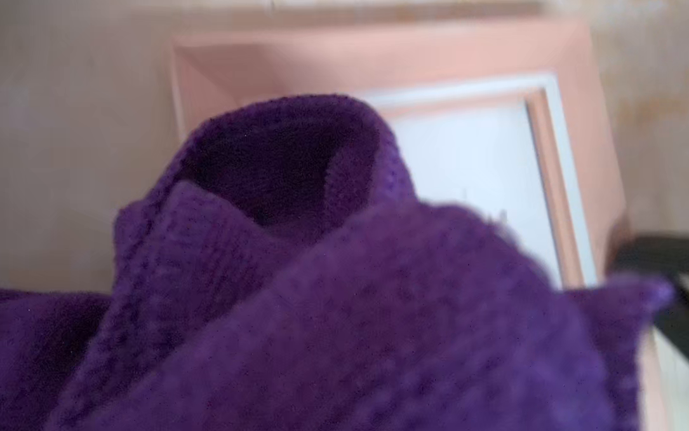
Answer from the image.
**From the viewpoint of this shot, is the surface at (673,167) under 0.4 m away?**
Yes.

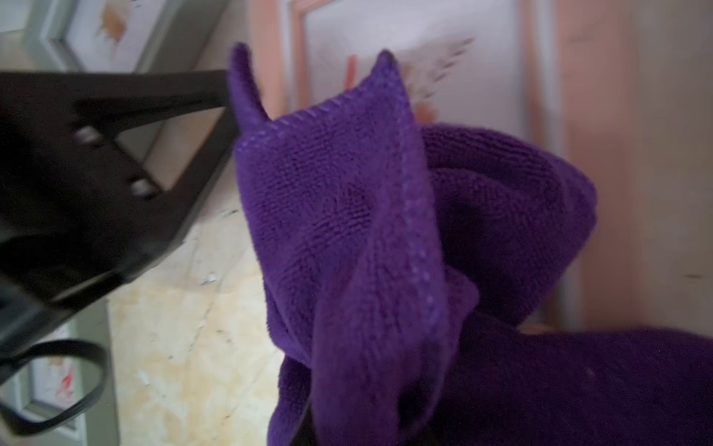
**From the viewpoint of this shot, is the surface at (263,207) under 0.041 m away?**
No.

